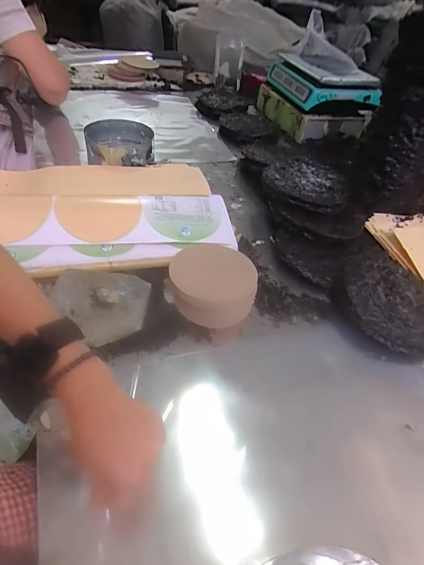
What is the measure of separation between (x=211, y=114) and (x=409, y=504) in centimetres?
118.6

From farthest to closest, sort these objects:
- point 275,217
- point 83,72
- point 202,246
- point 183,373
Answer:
point 83,72, point 275,217, point 202,246, point 183,373

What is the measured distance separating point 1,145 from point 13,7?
0.314 metres

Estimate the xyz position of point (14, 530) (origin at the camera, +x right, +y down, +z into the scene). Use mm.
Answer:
(-203, 256, 338)

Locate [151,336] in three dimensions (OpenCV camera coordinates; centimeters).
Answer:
(-9.5, 8.5, 51.6)

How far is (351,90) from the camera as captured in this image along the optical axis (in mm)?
1026

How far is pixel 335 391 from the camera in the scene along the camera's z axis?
18.94 inches

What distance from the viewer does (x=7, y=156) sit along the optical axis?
900mm

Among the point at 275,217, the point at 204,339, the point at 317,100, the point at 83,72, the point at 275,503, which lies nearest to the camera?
the point at 275,503

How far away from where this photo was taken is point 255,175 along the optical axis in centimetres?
85.8

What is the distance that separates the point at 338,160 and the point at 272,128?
26.4 centimetres

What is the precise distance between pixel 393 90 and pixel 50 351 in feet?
2.737

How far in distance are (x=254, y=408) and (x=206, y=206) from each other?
0.408 metres

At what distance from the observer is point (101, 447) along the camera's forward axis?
289 mm

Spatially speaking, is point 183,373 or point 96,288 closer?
point 183,373

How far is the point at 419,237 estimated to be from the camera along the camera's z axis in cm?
74.7

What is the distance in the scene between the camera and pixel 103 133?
0.918 meters

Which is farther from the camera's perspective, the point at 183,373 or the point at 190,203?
the point at 190,203

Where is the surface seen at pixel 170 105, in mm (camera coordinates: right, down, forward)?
(-155, -655, 1208)

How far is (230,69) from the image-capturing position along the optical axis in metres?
1.306

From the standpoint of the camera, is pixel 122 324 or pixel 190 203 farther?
pixel 190 203

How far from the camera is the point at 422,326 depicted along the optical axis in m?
0.554

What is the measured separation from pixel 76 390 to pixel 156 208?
1.402ft
